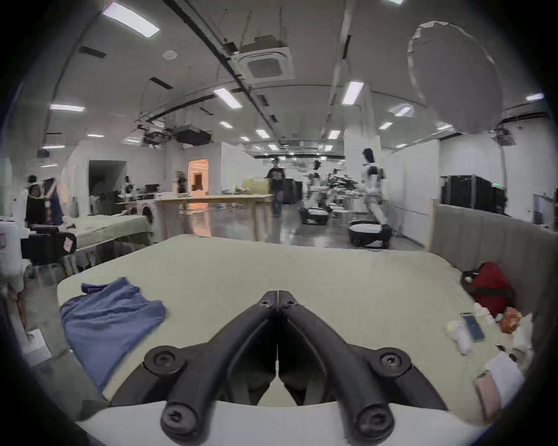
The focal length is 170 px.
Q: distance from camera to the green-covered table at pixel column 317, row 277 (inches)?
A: 26.5 in.
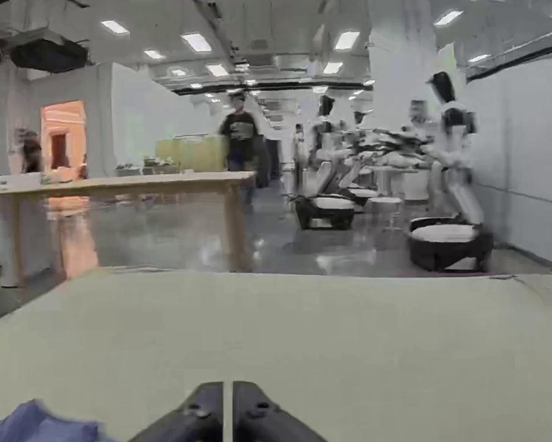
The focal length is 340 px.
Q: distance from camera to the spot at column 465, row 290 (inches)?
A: 38.7 in.
